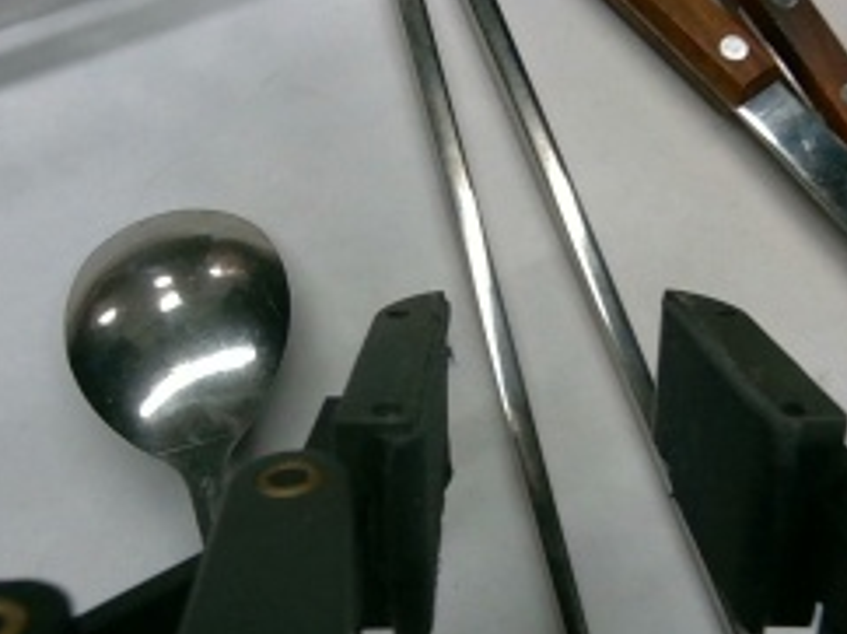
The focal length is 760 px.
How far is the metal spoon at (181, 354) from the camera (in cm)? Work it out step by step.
Physical size ~ 3.8 cm
Endpoints: (68, 300), (267, 396)
Size in the image = sqrt((267 - 68)**2 + (396 - 300)**2) = 221 px
Distance from the camera = focal length * physical size / size in the image = 760 * 3.8 / 221 = 13.1 cm
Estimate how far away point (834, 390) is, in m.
0.148
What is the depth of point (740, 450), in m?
0.078
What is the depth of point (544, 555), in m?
0.132
